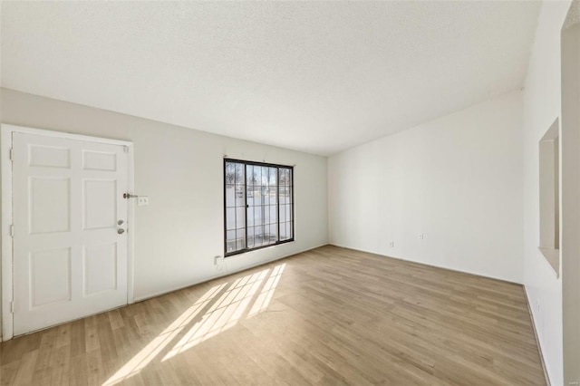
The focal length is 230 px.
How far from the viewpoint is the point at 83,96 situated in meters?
2.52

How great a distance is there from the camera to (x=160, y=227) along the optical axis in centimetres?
327

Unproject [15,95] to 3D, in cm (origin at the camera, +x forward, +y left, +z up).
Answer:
(231, 280, 99)

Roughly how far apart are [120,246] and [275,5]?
3.20 meters

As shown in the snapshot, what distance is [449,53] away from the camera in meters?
2.47

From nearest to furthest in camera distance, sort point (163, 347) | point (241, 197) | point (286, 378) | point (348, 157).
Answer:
point (286, 378), point (163, 347), point (241, 197), point (348, 157)

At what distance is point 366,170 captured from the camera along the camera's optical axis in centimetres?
548

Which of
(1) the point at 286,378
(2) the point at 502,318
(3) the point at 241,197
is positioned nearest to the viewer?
(1) the point at 286,378

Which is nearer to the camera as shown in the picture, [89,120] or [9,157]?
[9,157]

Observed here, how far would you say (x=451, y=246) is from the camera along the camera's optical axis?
4.21 m

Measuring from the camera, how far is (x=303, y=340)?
7.29 ft

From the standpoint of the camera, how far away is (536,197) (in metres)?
2.50

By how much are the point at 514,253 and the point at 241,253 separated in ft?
14.9

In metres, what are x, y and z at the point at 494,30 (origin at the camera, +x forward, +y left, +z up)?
(2.22, -2.00, 1.59)

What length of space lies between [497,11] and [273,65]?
2043 mm

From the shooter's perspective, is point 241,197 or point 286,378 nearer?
point 286,378

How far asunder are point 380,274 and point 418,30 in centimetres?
355

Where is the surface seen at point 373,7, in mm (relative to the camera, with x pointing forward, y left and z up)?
(1800, -667, 1474)

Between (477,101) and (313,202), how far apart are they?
3765 millimetres

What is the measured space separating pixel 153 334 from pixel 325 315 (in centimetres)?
186

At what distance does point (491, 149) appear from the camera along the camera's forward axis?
3.80m

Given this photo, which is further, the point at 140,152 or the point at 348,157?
the point at 348,157

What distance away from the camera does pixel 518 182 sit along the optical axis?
3.56 m
